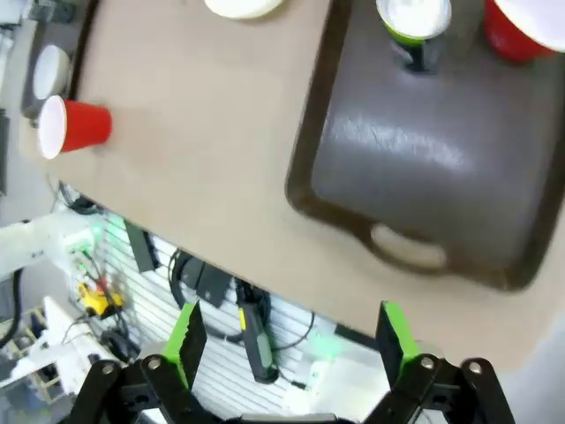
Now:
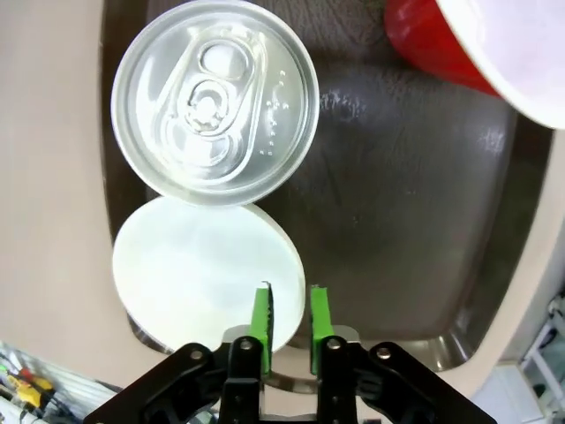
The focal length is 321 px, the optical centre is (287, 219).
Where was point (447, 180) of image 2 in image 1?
[518, 129]
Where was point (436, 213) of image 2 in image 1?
[511, 149]
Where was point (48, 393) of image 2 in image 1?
[116, 307]
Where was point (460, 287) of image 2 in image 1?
[525, 218]
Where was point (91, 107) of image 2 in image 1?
[308, 39]
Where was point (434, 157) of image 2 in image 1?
[511, 111]
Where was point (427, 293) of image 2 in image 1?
[502, 215]
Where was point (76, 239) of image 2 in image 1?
[261, 122]
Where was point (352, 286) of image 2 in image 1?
[451, 191]
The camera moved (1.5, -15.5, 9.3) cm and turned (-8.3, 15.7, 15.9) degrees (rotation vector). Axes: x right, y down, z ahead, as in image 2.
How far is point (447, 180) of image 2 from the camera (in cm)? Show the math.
Match in image 1: (518, 129)
Lens distortion: too large to triangulate
Depth by eye ≈ 19.1 cm
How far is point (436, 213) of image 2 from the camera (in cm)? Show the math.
Match in image 1: (511, 149)
Lens distortion: too large to triangulate
Depth by eye ≈ 20.1 cm
